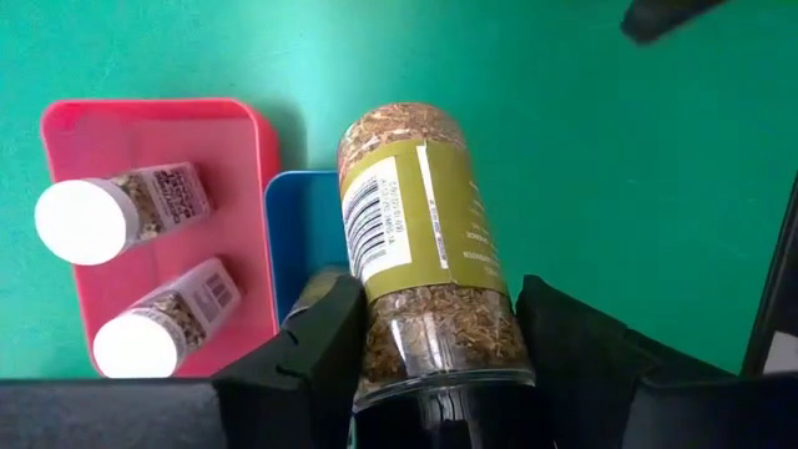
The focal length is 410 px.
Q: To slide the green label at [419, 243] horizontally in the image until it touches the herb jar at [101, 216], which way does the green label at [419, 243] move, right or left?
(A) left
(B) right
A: (A) left
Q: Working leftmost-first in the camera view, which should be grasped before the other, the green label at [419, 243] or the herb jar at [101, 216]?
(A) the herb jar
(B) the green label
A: (A) the herb jar
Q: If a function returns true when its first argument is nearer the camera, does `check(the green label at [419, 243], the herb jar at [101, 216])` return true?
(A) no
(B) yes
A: (B) yes
